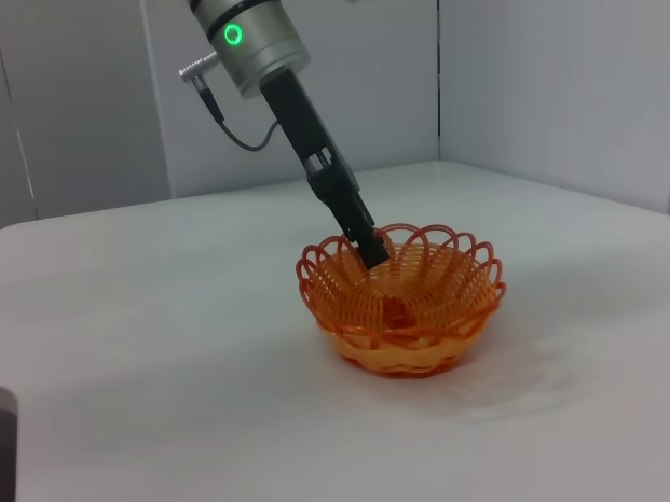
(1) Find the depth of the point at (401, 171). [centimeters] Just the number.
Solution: 96.9
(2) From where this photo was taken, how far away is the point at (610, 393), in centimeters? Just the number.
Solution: 34.6
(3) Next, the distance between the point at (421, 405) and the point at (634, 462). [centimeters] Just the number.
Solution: 10.5
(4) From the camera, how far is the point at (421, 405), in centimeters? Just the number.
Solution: 34.9
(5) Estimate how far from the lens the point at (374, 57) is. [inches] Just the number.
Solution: 37.2
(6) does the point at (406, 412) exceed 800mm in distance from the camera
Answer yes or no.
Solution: No.
